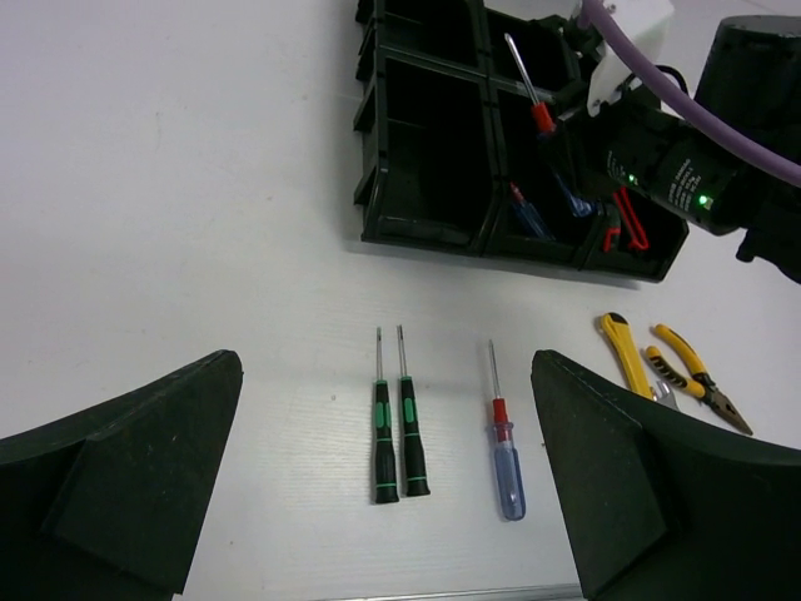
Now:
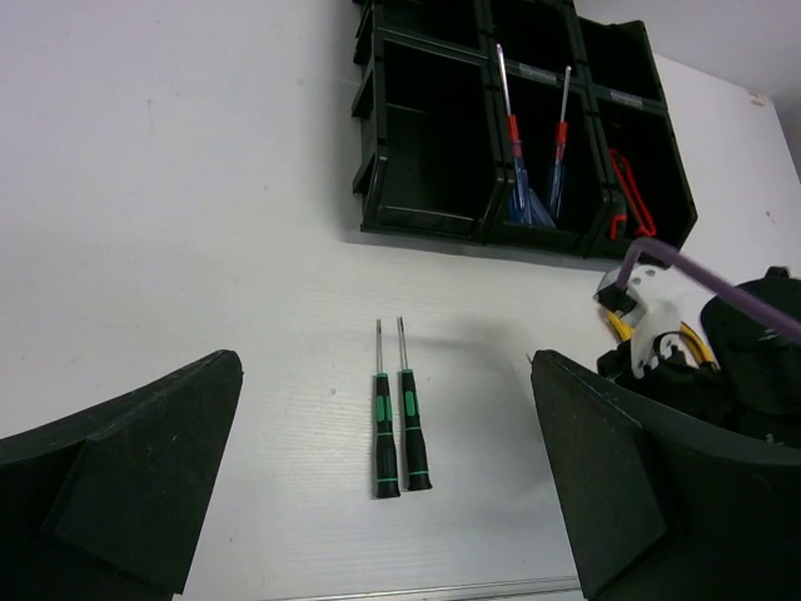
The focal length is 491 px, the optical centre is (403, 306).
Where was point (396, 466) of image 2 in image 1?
[394, 471]
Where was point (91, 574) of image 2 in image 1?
on the gripper
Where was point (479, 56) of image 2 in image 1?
[478, 74]
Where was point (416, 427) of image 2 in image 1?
[414, 433]
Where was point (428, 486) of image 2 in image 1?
[426, 492]
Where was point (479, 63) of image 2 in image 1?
[478, 80]
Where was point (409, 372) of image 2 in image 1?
[408, 379]
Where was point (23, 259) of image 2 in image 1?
[32, 264]
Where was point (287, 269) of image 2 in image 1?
[289, 277]
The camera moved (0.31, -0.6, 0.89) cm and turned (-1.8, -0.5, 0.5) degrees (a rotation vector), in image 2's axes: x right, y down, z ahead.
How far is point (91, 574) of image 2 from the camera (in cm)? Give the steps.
Same point in image 1: it moves with the camera, so can't triangulate
Depth: about 8.1 cm
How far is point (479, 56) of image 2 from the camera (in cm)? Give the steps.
Same point in image 1: (478, 74)
Lens distortion: small
Without the rotation = (478, 74) rotated by (1.8, 0.5, -0.5) degrees = (481, 54)
Parallax in x = 481 - 479 = 2 px, too small to triangulate
Depth: about 47.1 cm
